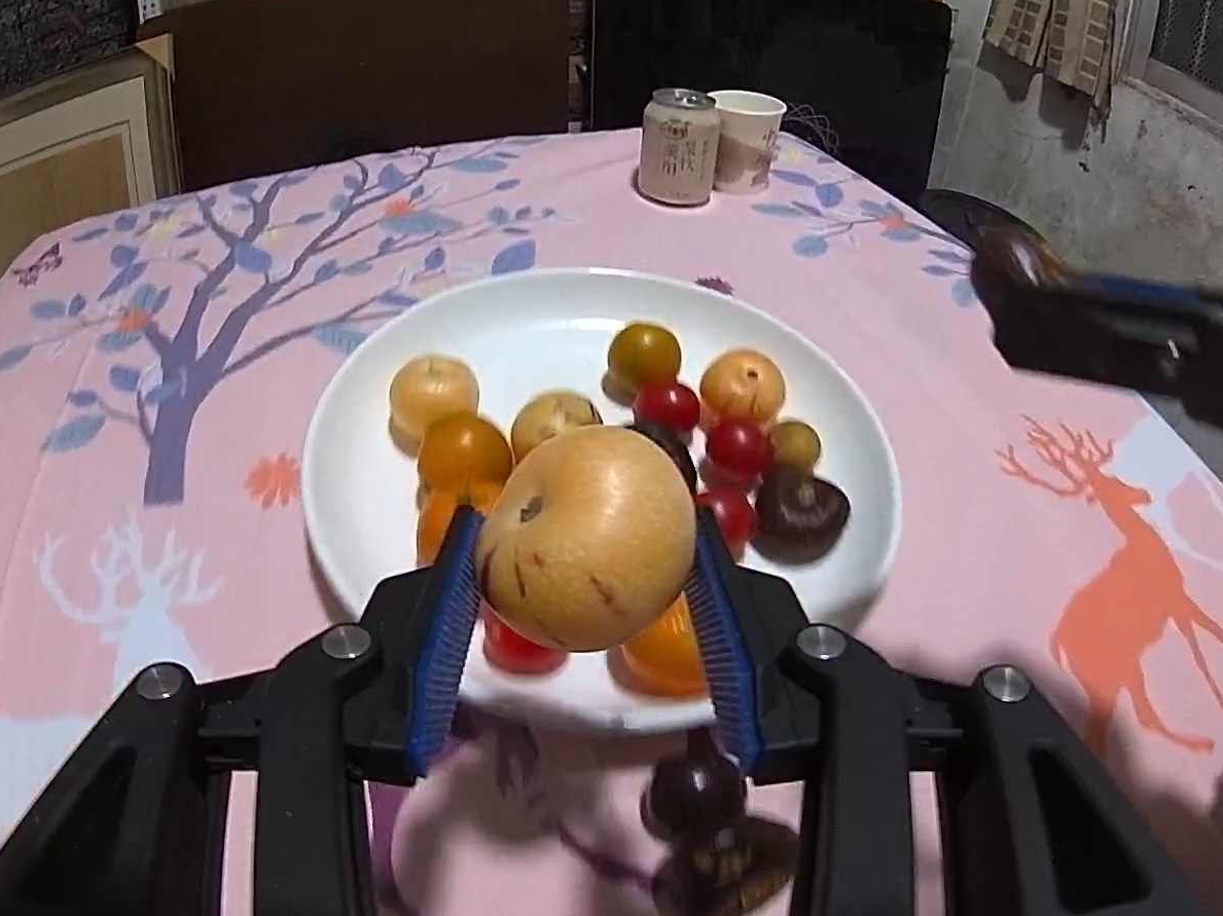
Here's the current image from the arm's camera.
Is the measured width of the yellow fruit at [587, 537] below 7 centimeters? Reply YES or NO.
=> YES
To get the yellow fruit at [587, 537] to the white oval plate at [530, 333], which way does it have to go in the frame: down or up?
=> up
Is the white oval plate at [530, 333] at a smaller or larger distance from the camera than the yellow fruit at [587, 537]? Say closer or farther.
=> farther
